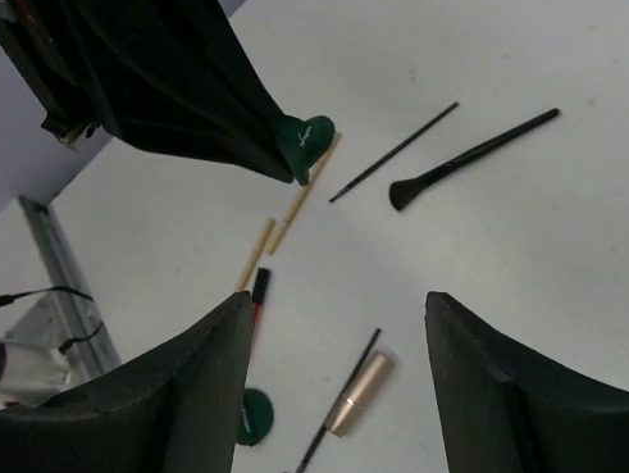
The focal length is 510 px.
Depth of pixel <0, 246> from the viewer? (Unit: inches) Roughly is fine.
29 in, roughly.
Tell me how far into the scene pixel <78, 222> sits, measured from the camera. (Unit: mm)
703 mm.
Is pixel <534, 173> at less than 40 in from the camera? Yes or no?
Yes.
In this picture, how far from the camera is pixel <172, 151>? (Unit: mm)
Depth: 236 mm.
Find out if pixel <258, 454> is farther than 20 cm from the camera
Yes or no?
Yes.
